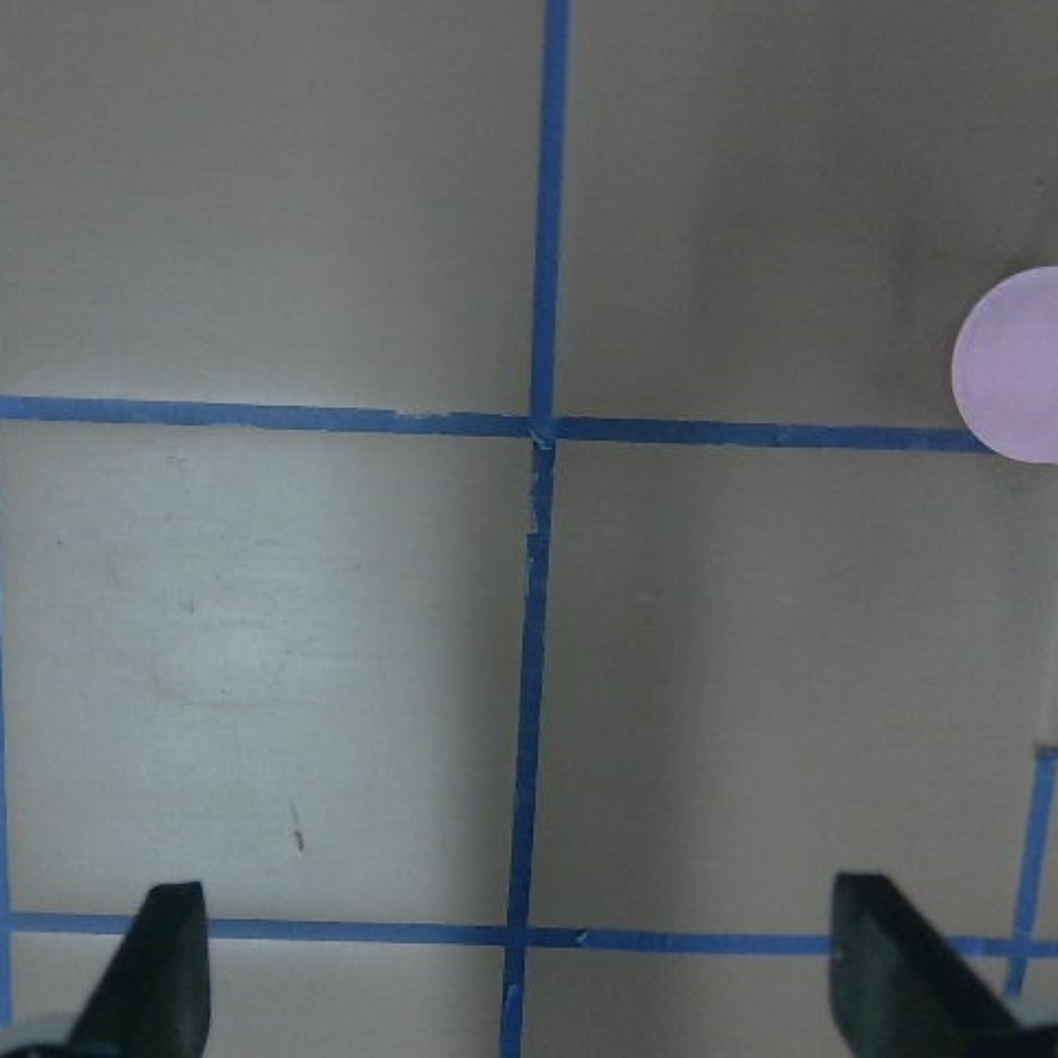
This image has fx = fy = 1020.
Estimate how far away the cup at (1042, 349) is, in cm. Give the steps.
True span ≈ 7.5 cm
Edge pixels: (1042, 270), (1042, 461)
Span in the image = 461 - 270 = 191 px
Distance from the camera = focal length · true span / span in the image = 1020 · 7.5 / 191 = 40.1 cm
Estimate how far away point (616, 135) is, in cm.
42.1
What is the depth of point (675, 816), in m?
0.473
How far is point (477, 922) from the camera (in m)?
0.481
